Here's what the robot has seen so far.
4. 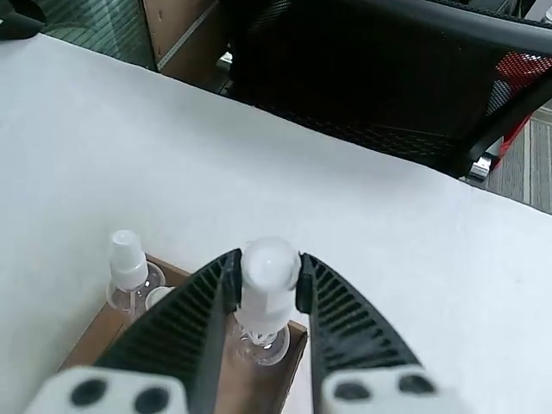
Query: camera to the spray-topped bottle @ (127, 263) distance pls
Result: 239 millimeters
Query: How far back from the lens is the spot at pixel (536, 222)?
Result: 453 millimeters
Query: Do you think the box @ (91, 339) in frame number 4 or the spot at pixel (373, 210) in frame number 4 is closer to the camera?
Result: The box @ (91, 339) in frame number 4
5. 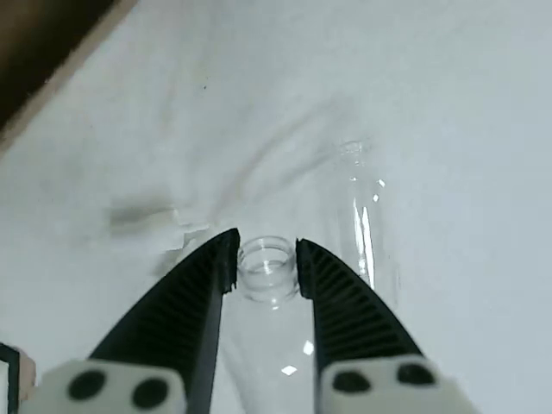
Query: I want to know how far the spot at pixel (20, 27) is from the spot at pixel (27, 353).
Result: 190 millimeters
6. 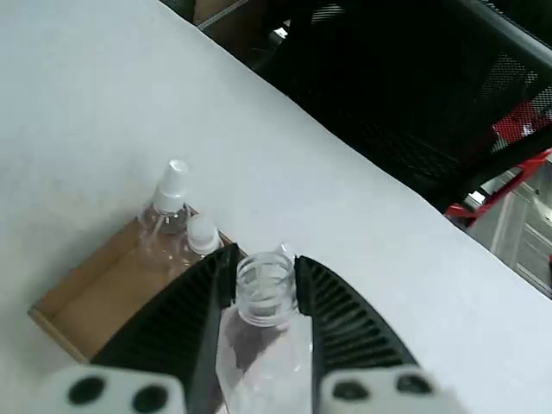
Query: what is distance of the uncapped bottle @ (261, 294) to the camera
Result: 139 millimeters
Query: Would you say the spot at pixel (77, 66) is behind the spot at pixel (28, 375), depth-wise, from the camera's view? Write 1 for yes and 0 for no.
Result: 1
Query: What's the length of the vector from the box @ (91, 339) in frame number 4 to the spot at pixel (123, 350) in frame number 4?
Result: 257 millimeters
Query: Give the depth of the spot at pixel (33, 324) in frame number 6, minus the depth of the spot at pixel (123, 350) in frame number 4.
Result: 244 millimeters
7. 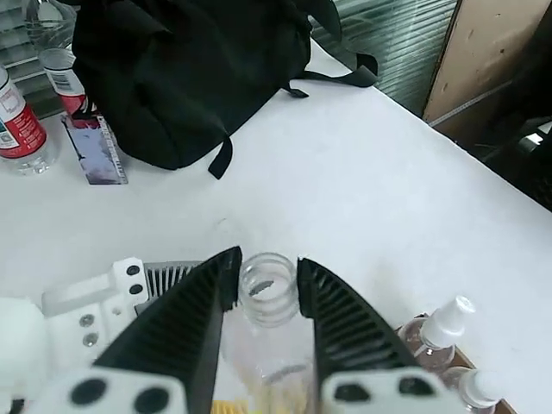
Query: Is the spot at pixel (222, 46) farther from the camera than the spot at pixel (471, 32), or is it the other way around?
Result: The spot at pixel (471, 32)
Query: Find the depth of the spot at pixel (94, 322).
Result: 156 millimeters
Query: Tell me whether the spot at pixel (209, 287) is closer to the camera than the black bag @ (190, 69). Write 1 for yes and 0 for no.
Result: 1
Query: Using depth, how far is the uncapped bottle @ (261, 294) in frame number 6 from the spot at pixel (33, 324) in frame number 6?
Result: 286 millimeters
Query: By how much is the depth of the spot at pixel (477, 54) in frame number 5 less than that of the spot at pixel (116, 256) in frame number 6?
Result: 132 millimeters
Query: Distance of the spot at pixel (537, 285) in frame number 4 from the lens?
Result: 411 millimeters
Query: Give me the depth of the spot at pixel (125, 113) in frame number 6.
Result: 461 millimeters
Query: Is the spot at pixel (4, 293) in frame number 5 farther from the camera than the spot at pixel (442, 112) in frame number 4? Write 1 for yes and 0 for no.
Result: 0
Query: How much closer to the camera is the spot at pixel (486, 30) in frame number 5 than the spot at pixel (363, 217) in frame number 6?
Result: 268 millimeters
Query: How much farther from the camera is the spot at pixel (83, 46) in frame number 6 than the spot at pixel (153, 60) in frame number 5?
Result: 289 millimeters
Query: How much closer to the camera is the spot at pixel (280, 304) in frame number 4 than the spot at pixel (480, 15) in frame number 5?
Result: 81 millimeters
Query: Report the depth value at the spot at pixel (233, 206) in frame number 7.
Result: 489 millimeters
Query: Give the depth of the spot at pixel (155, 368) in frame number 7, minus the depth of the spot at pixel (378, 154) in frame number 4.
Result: -402 millimeters
